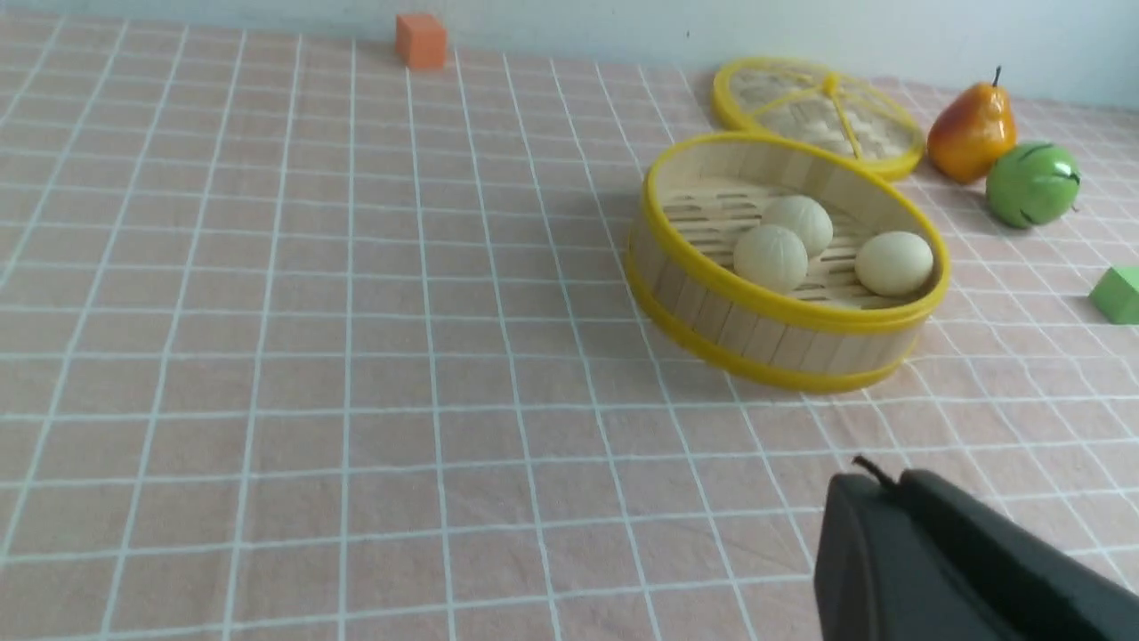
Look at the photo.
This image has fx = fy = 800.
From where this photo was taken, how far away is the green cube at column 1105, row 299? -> Approx. 0.681 m
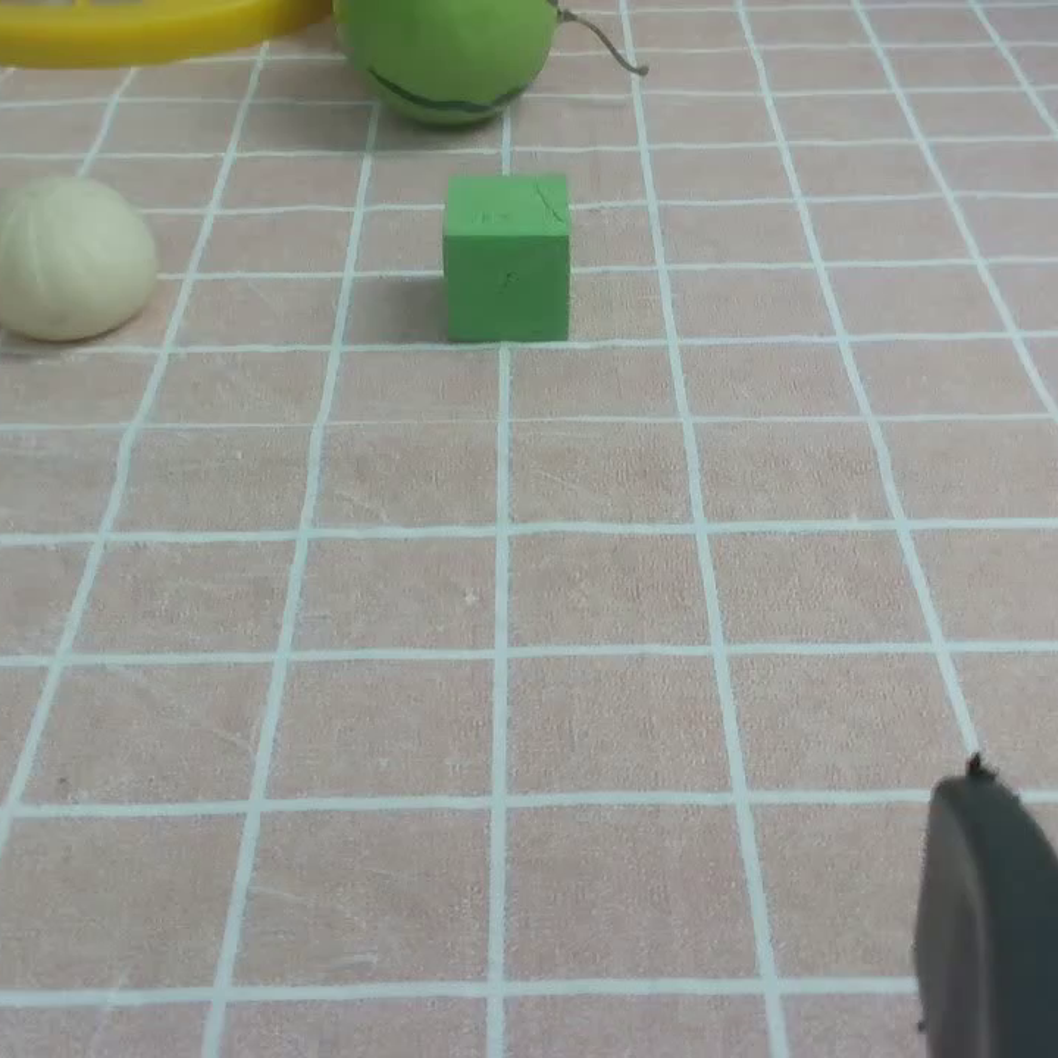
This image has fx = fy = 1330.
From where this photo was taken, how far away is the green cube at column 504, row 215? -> Approx. 0.365 m
